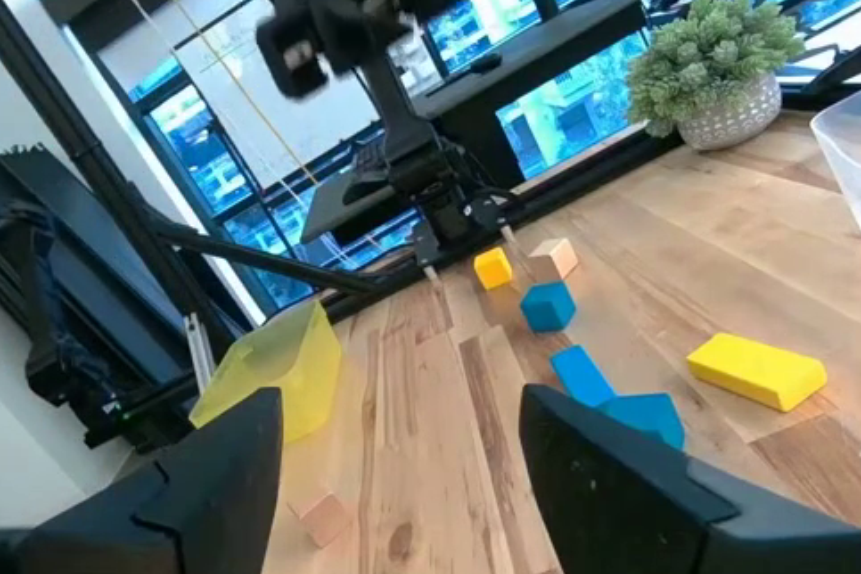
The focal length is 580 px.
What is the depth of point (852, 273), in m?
0.353
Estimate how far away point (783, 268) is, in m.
0.390
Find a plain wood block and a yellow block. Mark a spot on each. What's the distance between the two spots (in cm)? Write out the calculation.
Plain wood block: at (553, 262), depth ≈ 54.8 cm
Yellow block: at (767, 373), depth ≈ 30.2 cm
Offset in the image plane ≈ 8.3 cm
Depth offset = 54.8 − 30.2 = 24.6 cm
Distance = √(offset in the image plane² + depth offset²) = √(8.3² + 24.6²) = 26.0 cm
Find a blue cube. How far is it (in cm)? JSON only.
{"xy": [640, 412], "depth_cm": 30.9}
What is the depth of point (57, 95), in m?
0.693
